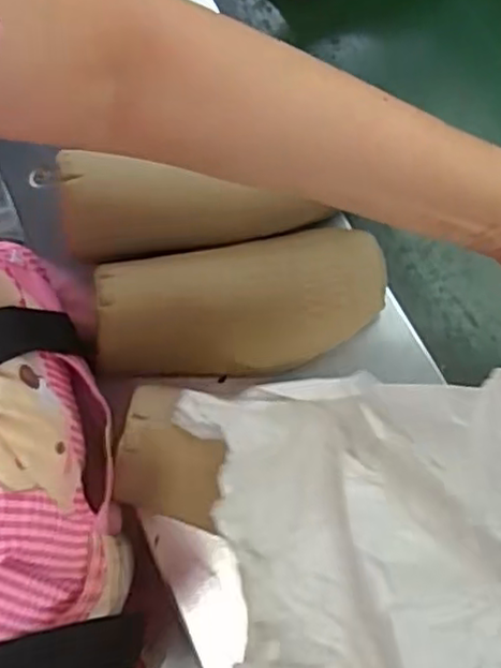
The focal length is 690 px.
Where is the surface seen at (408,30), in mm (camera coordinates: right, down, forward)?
(152, -291, 608)

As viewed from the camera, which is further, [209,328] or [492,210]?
[209,328]

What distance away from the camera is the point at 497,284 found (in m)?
0.545

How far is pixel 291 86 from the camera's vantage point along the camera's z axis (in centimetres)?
27.3

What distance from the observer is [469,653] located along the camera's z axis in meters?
0.369

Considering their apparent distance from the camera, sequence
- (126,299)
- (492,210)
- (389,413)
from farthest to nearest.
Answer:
(126,299) > (389,413) > (492,210)

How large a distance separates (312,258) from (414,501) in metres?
0.177

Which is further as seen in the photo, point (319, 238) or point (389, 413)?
point (319, 238)

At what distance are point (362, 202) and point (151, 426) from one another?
20.4cm

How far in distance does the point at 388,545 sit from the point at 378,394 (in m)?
0.080

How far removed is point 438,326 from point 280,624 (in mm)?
236

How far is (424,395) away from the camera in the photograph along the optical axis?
0.403 meters

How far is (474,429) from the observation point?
39.3 centimetres

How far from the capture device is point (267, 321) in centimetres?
50.6

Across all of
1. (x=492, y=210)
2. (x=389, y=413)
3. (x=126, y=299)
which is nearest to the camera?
(x=492, y=210)

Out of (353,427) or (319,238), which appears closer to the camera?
(353,427)

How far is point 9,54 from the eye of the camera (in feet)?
0.809

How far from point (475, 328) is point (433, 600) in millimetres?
225

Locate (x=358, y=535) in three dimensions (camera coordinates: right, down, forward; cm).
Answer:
(6.4, 10.9, 42.0)

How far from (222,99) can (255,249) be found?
237 millimetres

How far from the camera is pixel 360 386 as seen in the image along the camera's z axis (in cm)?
43.1

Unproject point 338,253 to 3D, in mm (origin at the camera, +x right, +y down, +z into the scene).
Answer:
(66, -60, 504)

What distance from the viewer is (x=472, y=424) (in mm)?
392
